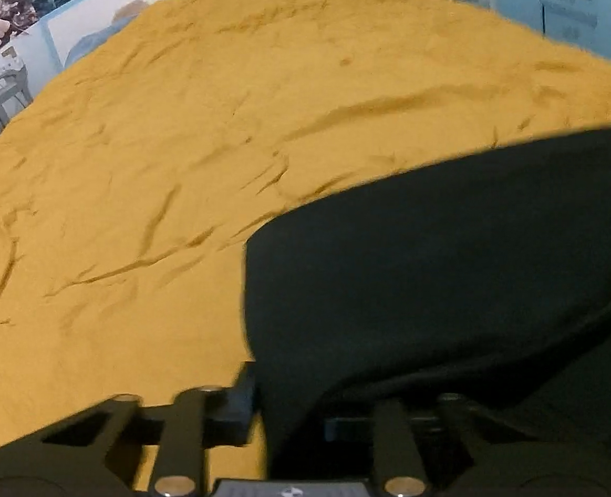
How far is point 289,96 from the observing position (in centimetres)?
52.0

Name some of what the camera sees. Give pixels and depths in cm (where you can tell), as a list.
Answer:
- yellow bedspread (131, 190): 42.7 cm
- pants (472, 264)

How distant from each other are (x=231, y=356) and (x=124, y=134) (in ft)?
1.78

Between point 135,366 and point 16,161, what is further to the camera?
point 16,161

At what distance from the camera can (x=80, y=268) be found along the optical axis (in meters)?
0.33

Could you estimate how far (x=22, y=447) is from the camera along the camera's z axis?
0.06 m

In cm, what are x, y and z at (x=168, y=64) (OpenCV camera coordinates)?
(-38.0, -52.9, 98.7)

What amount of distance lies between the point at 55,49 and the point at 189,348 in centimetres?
201.2

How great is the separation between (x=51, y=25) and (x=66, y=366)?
1.97 m

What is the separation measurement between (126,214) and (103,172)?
167 mm

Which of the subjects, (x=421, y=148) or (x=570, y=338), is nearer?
(x=570, y=338)

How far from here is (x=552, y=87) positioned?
0.39m

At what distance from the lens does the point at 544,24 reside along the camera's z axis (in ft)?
5.01

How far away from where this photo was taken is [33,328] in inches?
10.61

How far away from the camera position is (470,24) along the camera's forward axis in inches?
28.46

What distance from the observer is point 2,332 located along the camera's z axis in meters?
0.28

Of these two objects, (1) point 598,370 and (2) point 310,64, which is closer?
(1) point 598,370

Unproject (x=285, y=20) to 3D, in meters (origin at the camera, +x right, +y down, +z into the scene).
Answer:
(-0.054, -0.706, 1.073)
